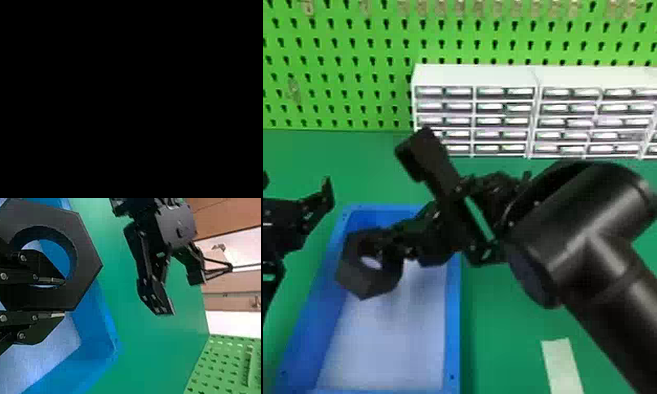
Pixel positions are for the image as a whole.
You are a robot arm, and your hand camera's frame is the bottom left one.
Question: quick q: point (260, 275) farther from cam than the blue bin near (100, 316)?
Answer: yes

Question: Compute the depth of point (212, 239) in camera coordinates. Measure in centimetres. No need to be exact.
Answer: 178 centimetres

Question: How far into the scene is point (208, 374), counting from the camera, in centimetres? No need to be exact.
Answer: 80 centimetres

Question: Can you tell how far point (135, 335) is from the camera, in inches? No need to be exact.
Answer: 21 inches

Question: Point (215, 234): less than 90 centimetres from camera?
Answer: no

